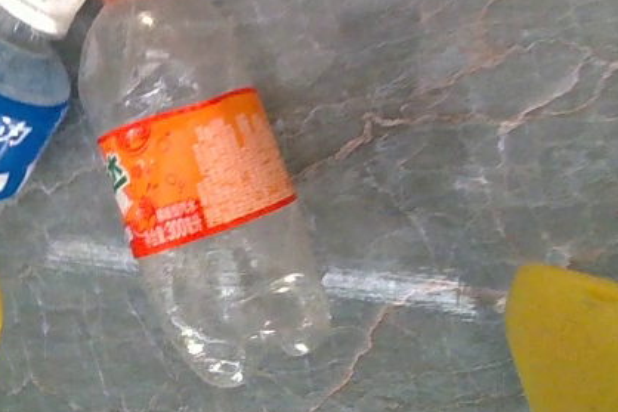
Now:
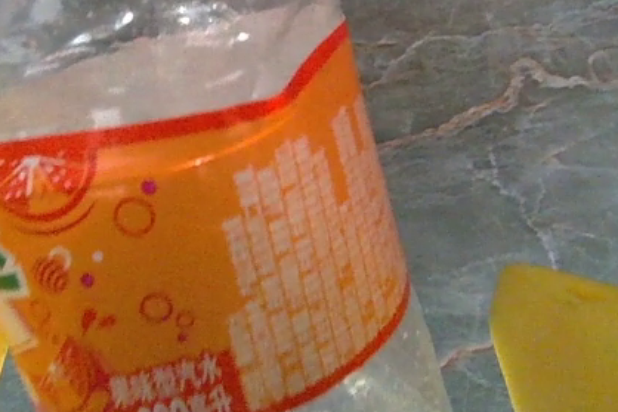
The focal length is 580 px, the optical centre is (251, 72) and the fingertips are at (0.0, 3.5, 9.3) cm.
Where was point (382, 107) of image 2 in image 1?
[304, 145]
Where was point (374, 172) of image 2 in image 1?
[265, 144]
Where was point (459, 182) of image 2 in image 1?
[354, 186]
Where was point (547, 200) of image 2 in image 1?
[406, 193]
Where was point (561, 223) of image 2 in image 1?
[419, 207]
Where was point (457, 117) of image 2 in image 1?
[343, 147]
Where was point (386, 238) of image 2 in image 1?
[271, 171]
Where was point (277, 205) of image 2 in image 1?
[212, 140]
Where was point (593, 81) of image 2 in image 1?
[407, 120]
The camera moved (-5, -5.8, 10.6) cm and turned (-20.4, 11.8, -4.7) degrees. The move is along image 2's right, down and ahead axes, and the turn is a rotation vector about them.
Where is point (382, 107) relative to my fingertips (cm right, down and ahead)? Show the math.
Same point in image 1: (304, 145)
Lens distortion: small
Without the rotation = (304, 145) rotated by (20.4, -11.8, 4.7) degrees = (185, -66)
Disparity in x = 185 − 382 = -197 px
Pixels from centre = 185 − 251 = -66 px
Depth = (focal length × move right − pixels from centre × move ahead) ÷ disparity = (580 × (-5) − (-66) × 10.6) ÷ (-197) = (-2900 − (-699.6)) ÷ (-197) = -2200.4 ÷ (-197) = 11.2 cm
Right of the camera = (x − centre x) × depth ÷ focal length = (382 − 251) × 11.2 ÷ 580 = 2.5 cm
Down from the camera = (y − centre y) × depth ÷ focal length = (107 − 72) × 11.2 ÷ 580 = 0.7 cm
From the fingertips = (right, down, depth) − fingertips = (2.5, 0.7, 11.2) − (0.0, 3.5, 9.3) = (2.5, -2.8, 1.9) cm
Is that point where the fingertips would close? no
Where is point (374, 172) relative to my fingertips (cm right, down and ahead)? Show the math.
Same point in image 1: (265, 144)
Lens distortion: small
Without the rotation = (265, 144) rotated by (20.4, -11.8, 4.7) degrees = (145, -71)
Disparity in y = -71 − 172 = -243 px
Pixels from centre = -71 − 72 = -143 px
Depth = (focal length × move down − pixels from centre × move ahead) ÷ disparity = (580 × (-5.8) − (-143) × 10.6) ÷ (-243) = (-3364 − (-1515.8)) ÷ (-243) = -1848.2 ÷ (-243) = 7.6 cm
Right of the camera = (x − centre x) × depth ÷ focal length = (374 − 251) × 7.6 ÷ 580 = 1.6 cm
Down from the camera = (y − centre y) × depth ÷ focal length = (172 − 72) × 7.6 ÷ 580 = 1.3 cm
From the fingertips = (right, down, depth) − fingertips = (1.6, 1.3, 7.6) − (0.0, 3.5, 9.3) = (1.6, -2.2, -1.7) cm
Is that point where the fingertips would close? no
